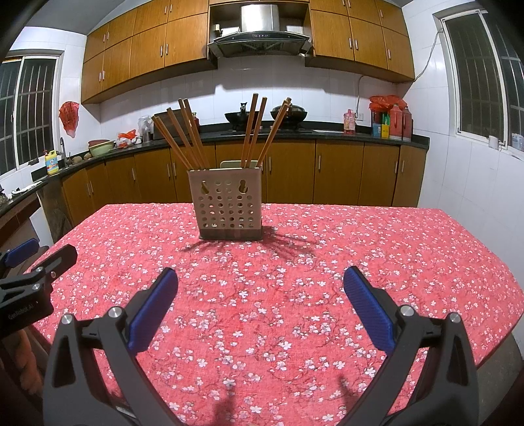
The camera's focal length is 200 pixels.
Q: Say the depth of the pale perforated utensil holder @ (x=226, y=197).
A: 35.8 centimeters
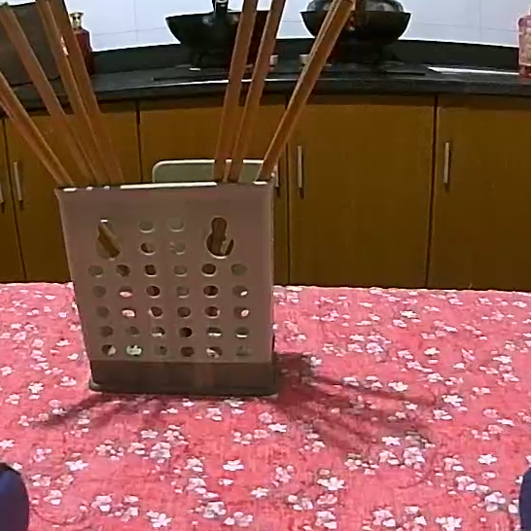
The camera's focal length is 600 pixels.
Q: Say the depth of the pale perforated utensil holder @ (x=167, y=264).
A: 36.1 centimeters
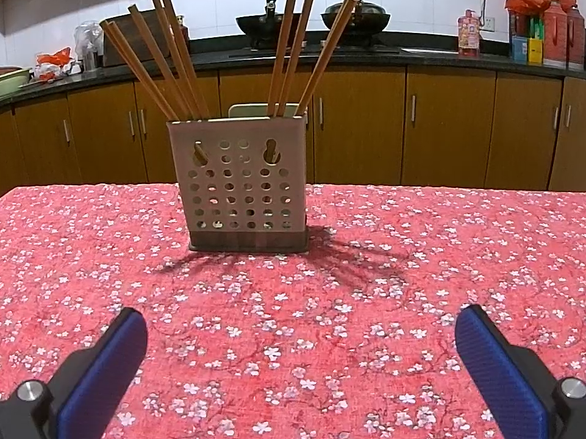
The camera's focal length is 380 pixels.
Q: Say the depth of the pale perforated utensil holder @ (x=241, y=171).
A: 35.7 centimeters
